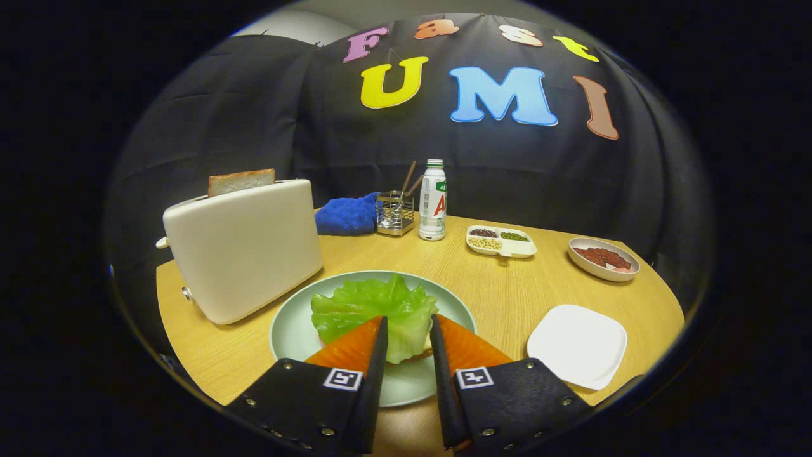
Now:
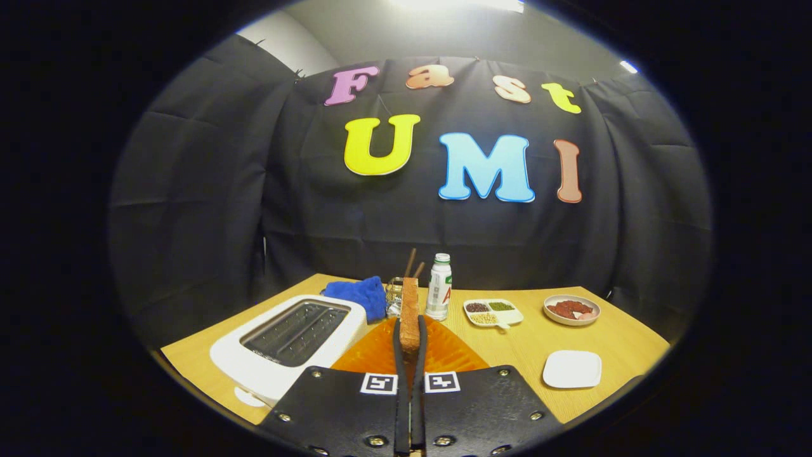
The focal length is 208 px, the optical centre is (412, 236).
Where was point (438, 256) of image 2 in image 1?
[429, 160]
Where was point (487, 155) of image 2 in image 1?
[500, 82]
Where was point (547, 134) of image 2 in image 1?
[565, 70]
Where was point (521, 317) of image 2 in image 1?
[534, 251]
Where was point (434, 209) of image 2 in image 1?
[447, 133]
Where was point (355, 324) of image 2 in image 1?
[284, 187]
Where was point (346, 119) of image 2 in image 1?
[361, 69]
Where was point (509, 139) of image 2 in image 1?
[522, 71]
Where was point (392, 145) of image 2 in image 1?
[403, 82]
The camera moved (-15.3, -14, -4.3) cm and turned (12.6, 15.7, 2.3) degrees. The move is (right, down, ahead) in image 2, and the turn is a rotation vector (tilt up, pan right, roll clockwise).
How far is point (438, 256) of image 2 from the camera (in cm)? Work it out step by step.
Match in image 1: (429, 160)
Lens distortion: too large to triangulate
Depth: about 50.2 cm
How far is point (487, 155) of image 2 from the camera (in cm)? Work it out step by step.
Match in image 1: (500, 82)
Lens distortion: too large to triangulate
Depth: about 67.9 cm
